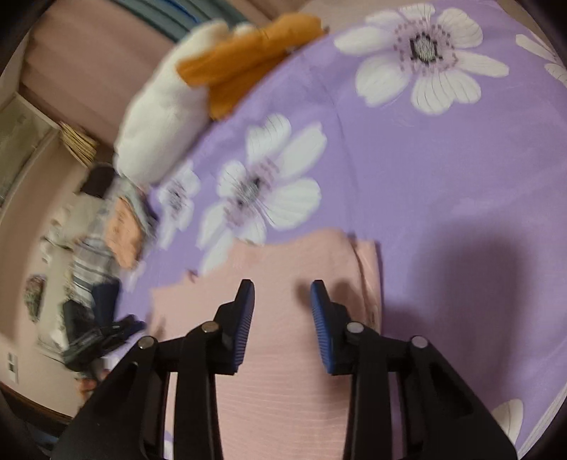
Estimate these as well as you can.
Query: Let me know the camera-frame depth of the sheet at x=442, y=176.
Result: 5.3 inches
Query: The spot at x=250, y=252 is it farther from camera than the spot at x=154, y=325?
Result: nope
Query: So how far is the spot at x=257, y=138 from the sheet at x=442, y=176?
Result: 11.4 inches
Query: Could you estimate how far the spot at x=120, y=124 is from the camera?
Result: 42.6 inches
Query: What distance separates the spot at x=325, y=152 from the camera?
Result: 9.4 inches
